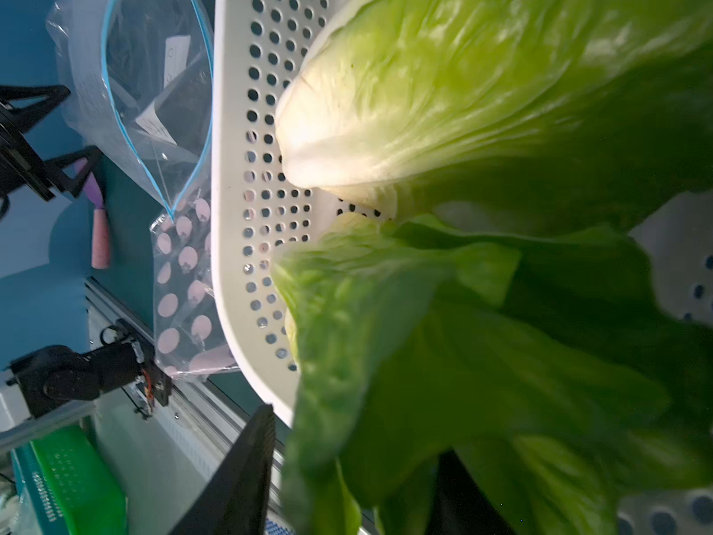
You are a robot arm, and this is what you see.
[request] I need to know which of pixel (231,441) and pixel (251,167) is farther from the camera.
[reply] pixel (231,441)
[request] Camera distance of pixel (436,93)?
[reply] 3.7 inches
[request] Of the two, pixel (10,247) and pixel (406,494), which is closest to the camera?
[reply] pixel (406,494)
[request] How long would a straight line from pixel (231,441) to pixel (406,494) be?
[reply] 14.5 inches
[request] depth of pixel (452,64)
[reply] 3.5 inches
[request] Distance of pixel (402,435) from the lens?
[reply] 2.8 inches
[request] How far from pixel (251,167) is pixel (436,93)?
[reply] 5.0 inches
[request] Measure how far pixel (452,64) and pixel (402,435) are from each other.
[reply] 3.7 inches
